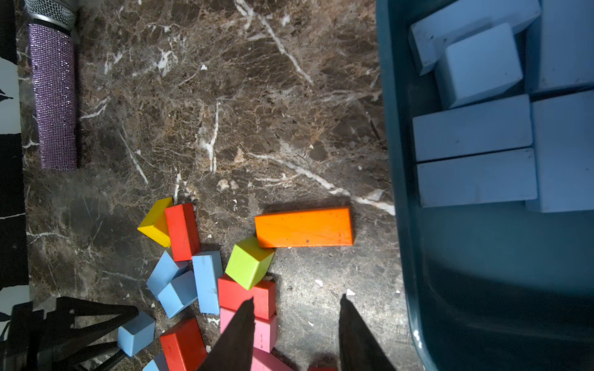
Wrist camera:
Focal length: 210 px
Looking at the tray and the blue blocks, the one further back is the tray.
One of the blue blocks measures 2.8 centimetres across.
